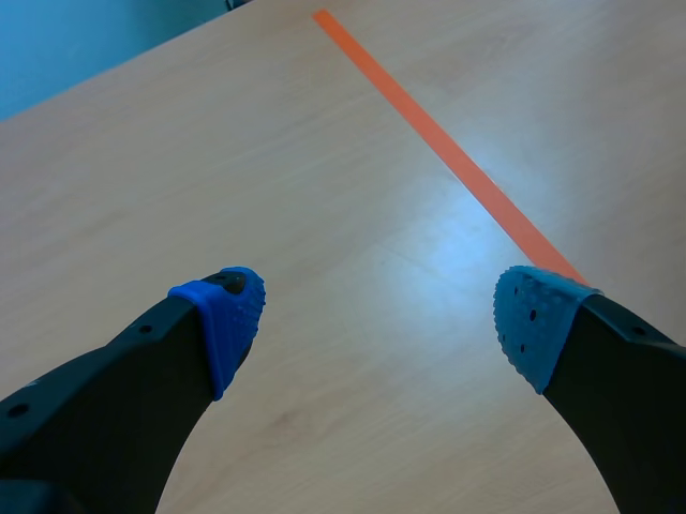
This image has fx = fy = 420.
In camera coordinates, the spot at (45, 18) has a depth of 79.3 centimetres.
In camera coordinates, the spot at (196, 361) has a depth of 9.6 centimetres.
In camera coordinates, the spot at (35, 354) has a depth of 35.6 centimetres.
